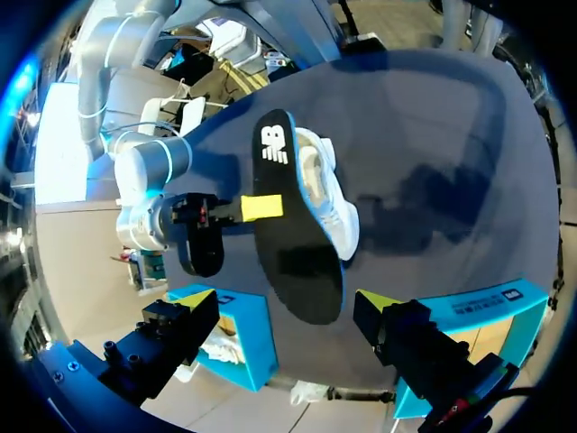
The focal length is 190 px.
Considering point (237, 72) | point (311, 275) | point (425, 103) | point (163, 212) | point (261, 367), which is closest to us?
point (311, 275)

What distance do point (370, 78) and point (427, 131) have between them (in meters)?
0.195

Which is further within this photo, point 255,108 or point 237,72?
point 237,72

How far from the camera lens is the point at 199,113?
3.845 feet

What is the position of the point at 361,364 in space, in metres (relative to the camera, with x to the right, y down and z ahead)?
(0.208, 0.403, 0.391)

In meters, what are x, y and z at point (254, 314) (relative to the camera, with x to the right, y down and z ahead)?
(-0.088, 0.256, 0.473)

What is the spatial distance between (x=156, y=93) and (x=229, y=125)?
7.147 ft

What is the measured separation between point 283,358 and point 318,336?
177 mm

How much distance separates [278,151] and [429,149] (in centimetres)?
34.6

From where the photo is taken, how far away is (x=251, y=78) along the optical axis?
1.470m

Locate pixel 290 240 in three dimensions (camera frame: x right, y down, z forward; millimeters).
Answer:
(4, 20, 193)

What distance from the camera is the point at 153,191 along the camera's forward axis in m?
0.297

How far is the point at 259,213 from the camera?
190mm

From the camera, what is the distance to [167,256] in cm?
81.5

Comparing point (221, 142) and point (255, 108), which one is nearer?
point (255, 108)

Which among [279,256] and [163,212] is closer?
[279,256]

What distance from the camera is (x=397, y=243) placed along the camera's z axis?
35.8cm

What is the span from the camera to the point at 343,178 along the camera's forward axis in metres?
0.408

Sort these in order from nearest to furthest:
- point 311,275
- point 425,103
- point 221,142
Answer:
point 311,275, point 425,103, point 221,142

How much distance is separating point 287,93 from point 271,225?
45.1 cm

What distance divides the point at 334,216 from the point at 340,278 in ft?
0.601

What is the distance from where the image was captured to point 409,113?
0.316 metres

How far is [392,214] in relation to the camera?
14.20 inches
